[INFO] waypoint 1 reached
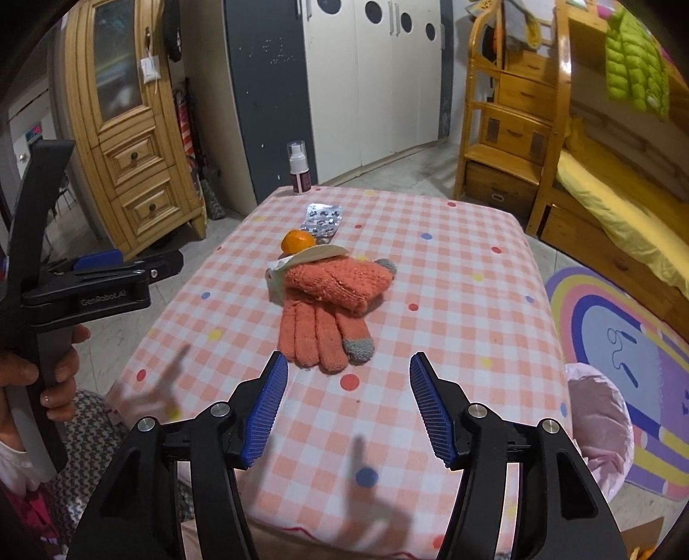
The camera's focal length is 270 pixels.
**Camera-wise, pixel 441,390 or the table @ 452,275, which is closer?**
pixel 441,390

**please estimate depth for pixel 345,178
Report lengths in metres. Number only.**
1.479

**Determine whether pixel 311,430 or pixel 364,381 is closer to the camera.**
pixel 311,430

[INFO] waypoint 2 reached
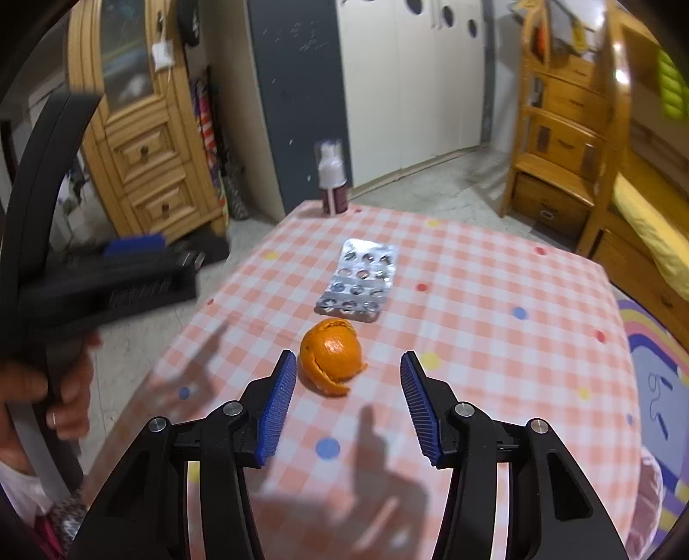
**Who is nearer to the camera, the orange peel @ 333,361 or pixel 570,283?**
orange peel @ 333,361

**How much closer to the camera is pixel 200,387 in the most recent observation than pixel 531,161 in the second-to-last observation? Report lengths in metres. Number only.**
0.923

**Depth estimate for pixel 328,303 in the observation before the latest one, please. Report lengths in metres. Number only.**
0.238

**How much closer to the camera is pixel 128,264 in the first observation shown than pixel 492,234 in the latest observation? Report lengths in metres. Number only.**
0.170

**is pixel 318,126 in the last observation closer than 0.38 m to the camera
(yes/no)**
no

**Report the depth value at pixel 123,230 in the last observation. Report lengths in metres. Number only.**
0.706

